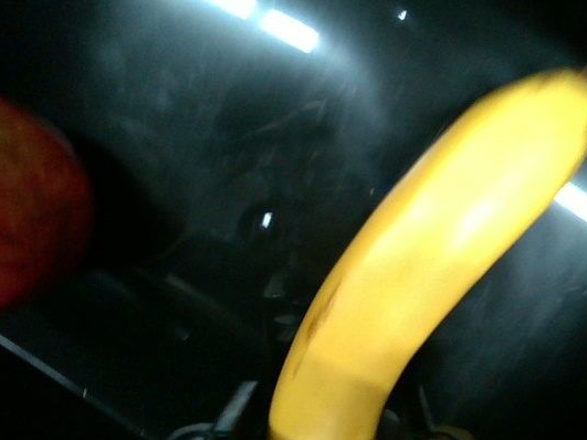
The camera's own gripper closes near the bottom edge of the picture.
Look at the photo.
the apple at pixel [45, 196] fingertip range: 12 cm
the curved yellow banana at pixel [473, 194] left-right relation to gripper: right
